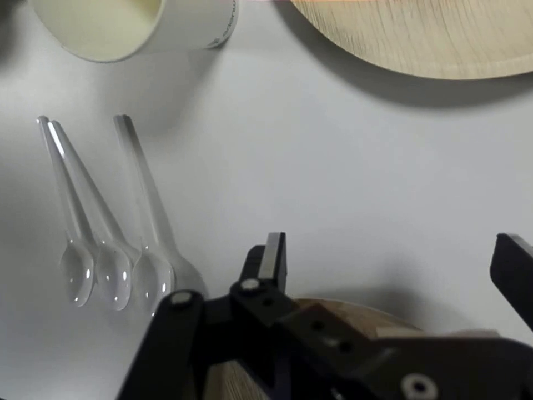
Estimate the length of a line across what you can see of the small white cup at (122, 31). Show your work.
Actual size ≈ 9.9 cm
Opposite edges: (50, 31), (232, 31)
Size in pixels = 232 − 50 = 182 px
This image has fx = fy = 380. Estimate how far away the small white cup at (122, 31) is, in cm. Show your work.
Distance = focal length × actual size ÷ size in pixels = 380 × 9.9 ÷ 182 = 20.7 cm
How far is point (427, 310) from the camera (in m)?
0.27
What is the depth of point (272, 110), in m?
0.26
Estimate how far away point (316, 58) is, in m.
0.24
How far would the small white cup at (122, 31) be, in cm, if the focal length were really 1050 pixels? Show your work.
Distance = focal length × actual size ÷ size in pixels = 1050 × 9.9 ÷ 182 = 57.1 cm
